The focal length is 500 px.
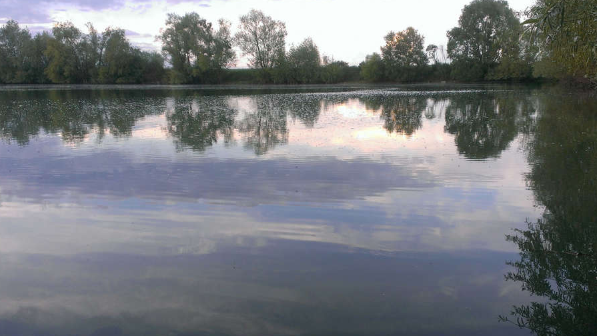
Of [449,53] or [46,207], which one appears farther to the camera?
[449,53]

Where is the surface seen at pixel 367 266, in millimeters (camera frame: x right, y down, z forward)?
(891, 1260, 6354)

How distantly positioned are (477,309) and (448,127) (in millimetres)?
16436

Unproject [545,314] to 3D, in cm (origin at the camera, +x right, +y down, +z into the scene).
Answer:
(262, 155, 512)

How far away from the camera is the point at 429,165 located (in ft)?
41.4

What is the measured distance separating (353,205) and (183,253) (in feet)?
10.8

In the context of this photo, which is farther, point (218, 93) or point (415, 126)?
point (218, 93)

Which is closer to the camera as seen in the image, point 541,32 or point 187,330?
point 187,330

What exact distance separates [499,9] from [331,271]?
258 ft

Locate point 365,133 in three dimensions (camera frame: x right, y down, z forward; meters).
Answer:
(2.62, -1.32, 19.37)

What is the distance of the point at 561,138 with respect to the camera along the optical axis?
1629 cm

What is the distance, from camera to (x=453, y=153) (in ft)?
46.7

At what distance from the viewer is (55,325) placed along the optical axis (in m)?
5.31

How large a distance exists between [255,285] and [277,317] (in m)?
0.80

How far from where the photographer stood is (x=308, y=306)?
542cm

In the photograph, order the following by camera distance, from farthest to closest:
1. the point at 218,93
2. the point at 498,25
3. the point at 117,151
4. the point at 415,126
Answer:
the point at 498,25 → the point at 218,93 → the point at 415,126 → the point at 117,151

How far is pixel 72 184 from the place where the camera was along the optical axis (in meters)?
11.1

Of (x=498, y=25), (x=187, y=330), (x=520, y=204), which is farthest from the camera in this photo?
(x=498, y=25)

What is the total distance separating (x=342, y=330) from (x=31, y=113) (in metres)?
28.9

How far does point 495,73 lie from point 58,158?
69.8m

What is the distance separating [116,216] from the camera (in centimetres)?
872

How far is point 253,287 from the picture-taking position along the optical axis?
5928 mm

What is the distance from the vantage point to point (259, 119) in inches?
994
